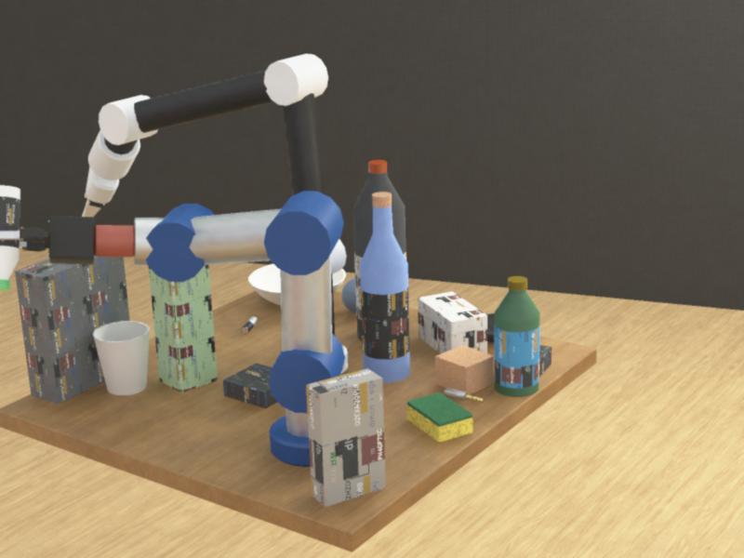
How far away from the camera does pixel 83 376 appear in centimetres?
203.0

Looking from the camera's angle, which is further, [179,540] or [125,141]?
[179,540]

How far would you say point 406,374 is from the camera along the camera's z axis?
2052 millimetres

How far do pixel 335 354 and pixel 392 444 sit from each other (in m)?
0.16

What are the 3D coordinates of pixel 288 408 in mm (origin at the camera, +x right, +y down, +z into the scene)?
(-115, 179, 1758)

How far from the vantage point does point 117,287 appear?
81.11 inches

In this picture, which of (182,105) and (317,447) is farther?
(182,105)

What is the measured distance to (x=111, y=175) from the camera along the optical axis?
214.5cm

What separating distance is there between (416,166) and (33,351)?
9.533ft

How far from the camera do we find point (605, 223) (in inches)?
180.16

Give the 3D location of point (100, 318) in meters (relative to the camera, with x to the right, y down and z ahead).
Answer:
(-0.434, 0.063, 2.041)

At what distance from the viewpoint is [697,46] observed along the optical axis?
13.985ft

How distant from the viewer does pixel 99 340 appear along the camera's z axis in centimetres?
198.6

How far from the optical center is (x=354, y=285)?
2.30 m

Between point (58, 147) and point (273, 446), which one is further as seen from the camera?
point (58, 147)

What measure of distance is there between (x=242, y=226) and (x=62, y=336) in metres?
0.42

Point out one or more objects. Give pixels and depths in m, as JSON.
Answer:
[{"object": "sponge", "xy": [440, 417], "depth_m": 1.841}, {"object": "box", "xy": [250, 386], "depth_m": 1.970}]

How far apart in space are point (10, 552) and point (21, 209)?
261.5 cm
